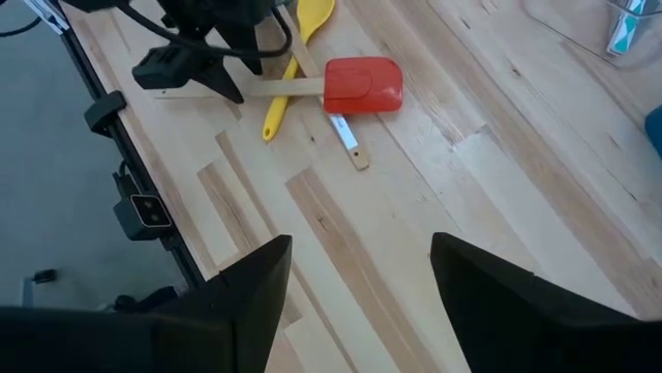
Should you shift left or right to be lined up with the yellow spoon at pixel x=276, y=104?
Left
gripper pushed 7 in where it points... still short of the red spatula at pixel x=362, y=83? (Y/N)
Y
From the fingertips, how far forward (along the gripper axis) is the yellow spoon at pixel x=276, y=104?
Approx. 30.5 cm
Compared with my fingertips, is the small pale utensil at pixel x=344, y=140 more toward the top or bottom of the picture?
Top
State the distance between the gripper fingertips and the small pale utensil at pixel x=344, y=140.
Approx. 27.0 cm
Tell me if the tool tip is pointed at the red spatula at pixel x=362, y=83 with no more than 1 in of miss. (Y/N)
N
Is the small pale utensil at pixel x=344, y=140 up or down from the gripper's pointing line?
Down
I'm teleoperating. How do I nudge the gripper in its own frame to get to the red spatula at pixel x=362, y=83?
Right by 2.2 cm / up by 3.5 cm / forward by 27.6 cm
